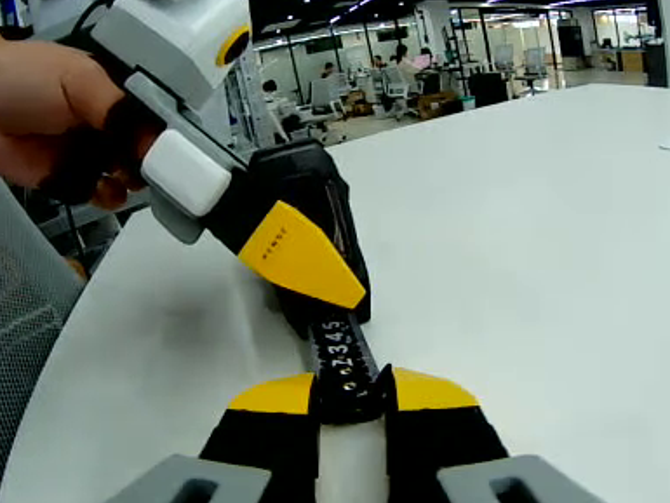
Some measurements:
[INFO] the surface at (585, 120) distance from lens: 43.2 centimetres
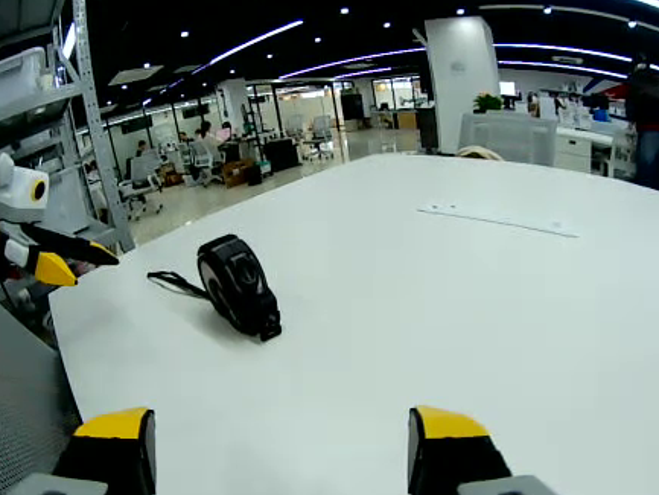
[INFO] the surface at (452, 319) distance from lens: 28.7 centimetres
